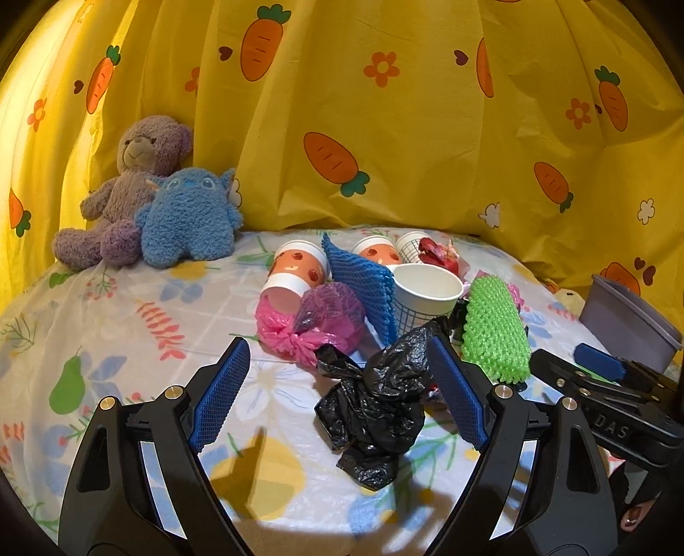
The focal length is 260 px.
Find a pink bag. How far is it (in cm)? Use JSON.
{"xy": [331, 315], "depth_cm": 20.1}
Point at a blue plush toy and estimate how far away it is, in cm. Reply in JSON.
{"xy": [191, 219], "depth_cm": 36.6}
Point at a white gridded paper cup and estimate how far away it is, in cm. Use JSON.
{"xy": [421, 279], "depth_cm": 23.6}
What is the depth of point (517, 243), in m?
0.523
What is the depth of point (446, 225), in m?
0.510
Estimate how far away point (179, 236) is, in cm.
36.0
